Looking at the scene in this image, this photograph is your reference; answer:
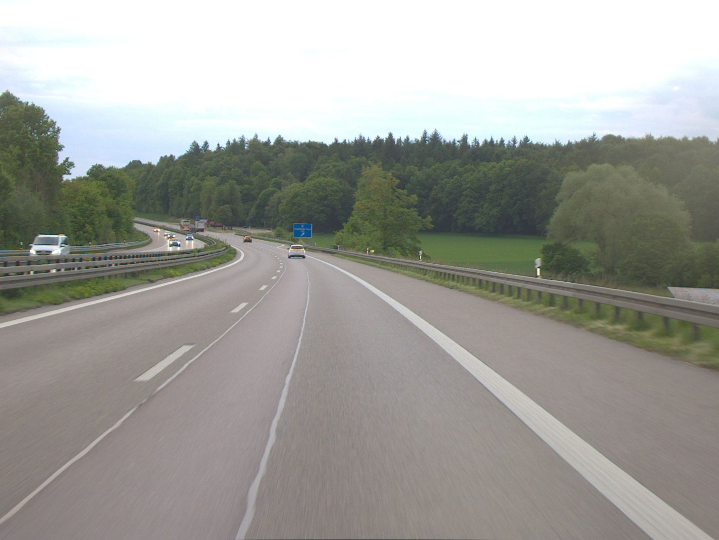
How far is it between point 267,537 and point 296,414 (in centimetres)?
564

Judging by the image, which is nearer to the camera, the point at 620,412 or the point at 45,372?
the point at 620,412

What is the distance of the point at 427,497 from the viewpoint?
9217mm

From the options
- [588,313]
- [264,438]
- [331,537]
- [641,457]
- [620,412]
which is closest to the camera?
[331,537]

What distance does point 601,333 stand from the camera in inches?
1027

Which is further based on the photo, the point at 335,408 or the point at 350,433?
the point at 335,408

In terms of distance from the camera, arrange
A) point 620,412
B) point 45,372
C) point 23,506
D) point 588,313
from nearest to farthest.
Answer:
point 23,506 < point 620,412 < point 45,372 < point 588,313

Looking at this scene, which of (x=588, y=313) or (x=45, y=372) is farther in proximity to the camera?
(x=588, y=313)

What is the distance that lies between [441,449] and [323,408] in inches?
113

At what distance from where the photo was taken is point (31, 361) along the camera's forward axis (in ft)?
63.0

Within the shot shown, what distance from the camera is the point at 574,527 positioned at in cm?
821

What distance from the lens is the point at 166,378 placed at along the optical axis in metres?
17.0

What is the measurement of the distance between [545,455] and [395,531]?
325cm

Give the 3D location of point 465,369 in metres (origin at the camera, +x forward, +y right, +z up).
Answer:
(18.53, 1.27, -1.18)

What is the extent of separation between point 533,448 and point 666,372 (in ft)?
23.2

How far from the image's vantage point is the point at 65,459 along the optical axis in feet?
35.1

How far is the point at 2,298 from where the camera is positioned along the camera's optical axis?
109 ft

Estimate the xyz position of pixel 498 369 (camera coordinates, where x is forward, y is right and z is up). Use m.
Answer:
(18.54, 1.67, -1.19)

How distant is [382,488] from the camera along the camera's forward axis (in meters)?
9.47

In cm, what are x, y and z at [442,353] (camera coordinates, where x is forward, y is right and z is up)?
(2093, 113, -113)

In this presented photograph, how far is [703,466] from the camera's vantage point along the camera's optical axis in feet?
34.9

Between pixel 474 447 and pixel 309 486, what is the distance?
225 cm

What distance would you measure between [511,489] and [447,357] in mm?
10745
